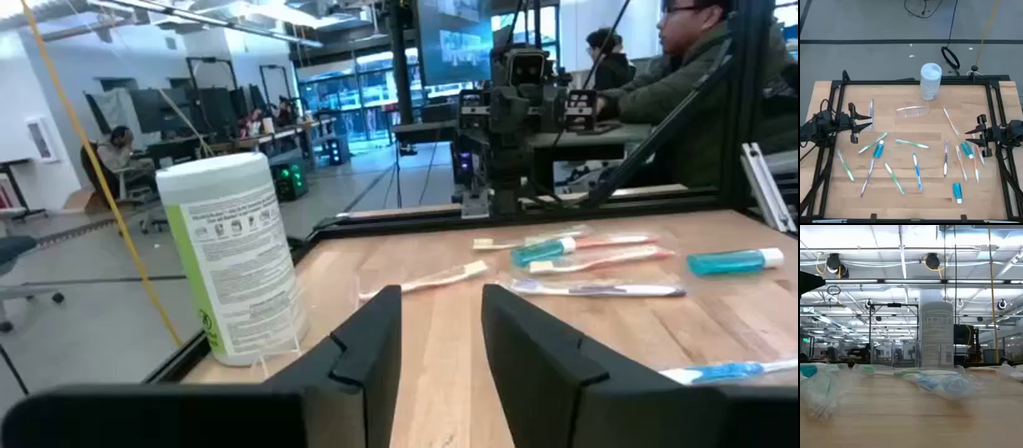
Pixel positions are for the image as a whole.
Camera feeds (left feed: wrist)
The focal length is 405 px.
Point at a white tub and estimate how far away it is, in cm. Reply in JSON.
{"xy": [237, 254], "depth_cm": 38.9}
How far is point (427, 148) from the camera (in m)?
1.36
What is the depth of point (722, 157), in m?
0.65
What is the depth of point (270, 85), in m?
5.42
